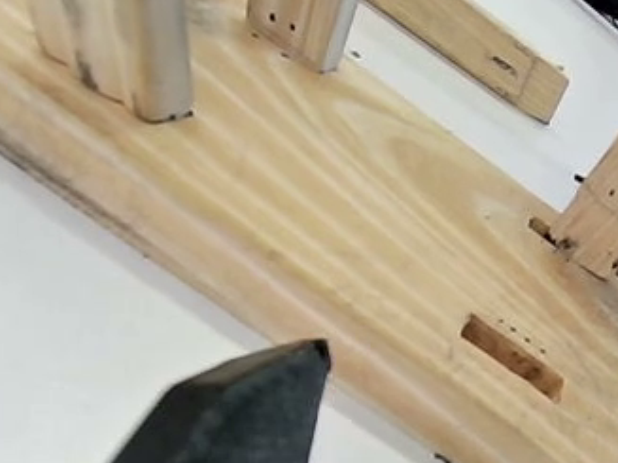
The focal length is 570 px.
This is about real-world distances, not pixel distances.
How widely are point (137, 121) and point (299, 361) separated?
11.8cm

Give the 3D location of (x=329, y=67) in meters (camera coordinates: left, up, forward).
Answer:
(-0.011, 0.068, 0.262)

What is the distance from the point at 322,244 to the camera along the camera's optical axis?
0.175 metres

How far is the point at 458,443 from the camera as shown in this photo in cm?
15.5

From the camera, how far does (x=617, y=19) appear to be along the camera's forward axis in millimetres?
844

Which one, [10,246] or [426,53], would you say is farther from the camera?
[426,53]

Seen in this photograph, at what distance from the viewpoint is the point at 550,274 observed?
0.216 m

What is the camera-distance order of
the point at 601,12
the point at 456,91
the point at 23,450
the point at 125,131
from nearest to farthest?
the point at 23,450 → the point at 125,131 → the point at 456,91 → the point at 601,12

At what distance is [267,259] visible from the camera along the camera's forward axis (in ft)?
0.544

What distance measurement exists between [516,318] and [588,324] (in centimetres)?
3.9

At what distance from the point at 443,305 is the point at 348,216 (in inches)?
1.68

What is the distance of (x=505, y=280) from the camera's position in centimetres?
19.8

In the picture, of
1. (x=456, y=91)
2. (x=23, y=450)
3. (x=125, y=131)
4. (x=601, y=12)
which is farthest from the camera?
(x=601, y=12)

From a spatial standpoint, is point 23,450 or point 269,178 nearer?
point 23,450

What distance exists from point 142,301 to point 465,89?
0.282m

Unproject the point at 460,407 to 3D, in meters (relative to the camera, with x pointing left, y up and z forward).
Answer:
(-0.041, -0.049, 0.150)

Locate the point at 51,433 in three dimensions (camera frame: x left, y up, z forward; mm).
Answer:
(55, -45, 138)

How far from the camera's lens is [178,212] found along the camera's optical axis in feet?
0.567

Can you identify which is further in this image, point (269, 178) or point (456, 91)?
point (456, 91)

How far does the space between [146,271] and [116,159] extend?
0.031 m

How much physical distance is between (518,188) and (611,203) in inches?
2.04

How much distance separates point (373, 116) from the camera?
0.828 feet

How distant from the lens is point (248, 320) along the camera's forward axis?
0.176 m
